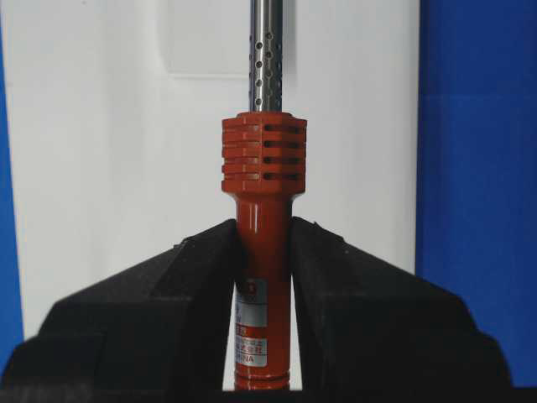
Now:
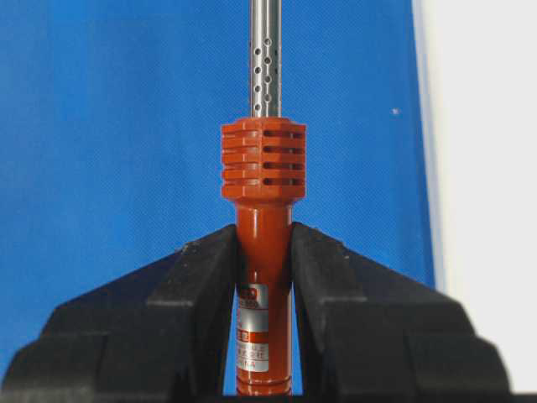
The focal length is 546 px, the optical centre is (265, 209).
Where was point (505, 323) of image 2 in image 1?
[73, 37]
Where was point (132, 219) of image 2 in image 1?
out of view
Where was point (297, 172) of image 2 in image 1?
moved
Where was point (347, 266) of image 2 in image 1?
on the gripper
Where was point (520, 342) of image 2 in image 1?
[87, 56]
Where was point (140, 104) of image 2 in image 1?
out of view
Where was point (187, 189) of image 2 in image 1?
out of view
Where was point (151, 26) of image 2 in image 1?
out of view
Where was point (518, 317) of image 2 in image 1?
[86, 32]
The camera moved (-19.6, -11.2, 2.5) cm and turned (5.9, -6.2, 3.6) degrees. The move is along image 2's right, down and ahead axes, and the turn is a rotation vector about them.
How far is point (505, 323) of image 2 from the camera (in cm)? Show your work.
In image 1: (73, 37)
Lens distortion: small
Without the rotation = (73, 37) rotated by (-5.9, 6.2, -3.6) degrees = (133, 111)
Parallax in x = 133 − 505 = -372 px
Pixels from centre = 133 − 265 = -132 px
Depth = (focal length × move right − pixels from centre × move ahead) / parallax = (546 × (-19.6) − (-132) × 2.5) / (-372) = (-10701.6 − (-330)) / (-372) = -10371.6 / (-372) = 27.9 cm
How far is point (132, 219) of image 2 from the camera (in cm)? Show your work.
In image 1: out of view, so can't triangulate
Depth by eye ≈ 27.2 cm
